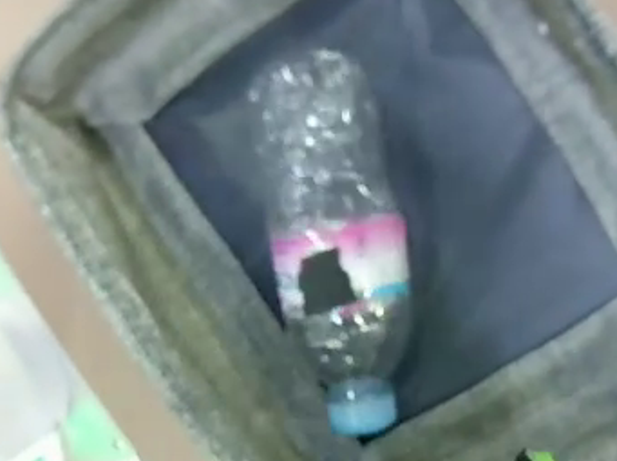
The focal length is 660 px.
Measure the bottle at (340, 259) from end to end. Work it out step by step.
Physical span ≈ 17.2 cm
Edges: (312, 50), (365, 435)
Span in pixels = √((365 − 312)² + (435 − 50)²) = 389 px
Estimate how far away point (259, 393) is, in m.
0.338
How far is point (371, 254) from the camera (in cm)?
26.7
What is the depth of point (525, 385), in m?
0.312
